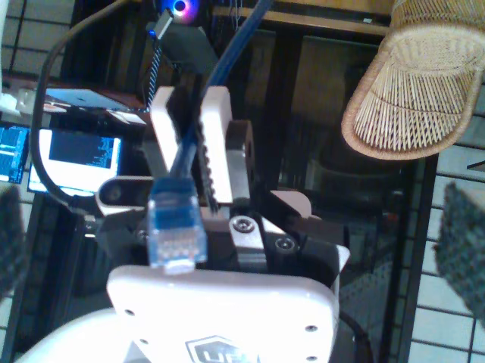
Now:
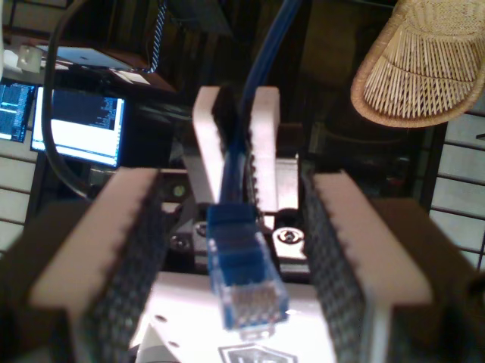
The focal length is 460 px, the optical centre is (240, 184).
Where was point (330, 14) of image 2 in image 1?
[319, 55]
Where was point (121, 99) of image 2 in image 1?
[118, 138]
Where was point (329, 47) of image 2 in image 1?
[319, 85]
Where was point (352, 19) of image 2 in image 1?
[340, 59]
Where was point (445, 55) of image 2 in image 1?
[431, 89]
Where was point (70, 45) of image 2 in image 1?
[68, 87]
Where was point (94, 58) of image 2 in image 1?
[91, 99]
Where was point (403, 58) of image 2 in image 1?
[391, 93]
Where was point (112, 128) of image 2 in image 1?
[109, 167]
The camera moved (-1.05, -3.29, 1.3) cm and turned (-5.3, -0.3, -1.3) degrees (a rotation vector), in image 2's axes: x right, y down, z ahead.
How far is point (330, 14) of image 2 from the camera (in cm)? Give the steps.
Match in image 1: (319, 55)
Lens distortion: small
With the camera's turn undone = (319, 55) rotated by (5.3, 0.3, 1.3) degrees = (327, 10)
Disparity in y = 10 - 14 = -4 px, too small to triangulate
Depth by eye ≈ 237.1 cm
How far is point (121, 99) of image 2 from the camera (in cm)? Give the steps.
Match in image 1: (118, 138)
Lens distortion: small
With the camera's turn undone = (118, 138) rotated by (5.3, 0.3, 1.3) degrees = (120, 92)
Disparity in y = 92 - 99 = -7 px, too small to triangulate
Depth by eye ≈ 213.5 cm
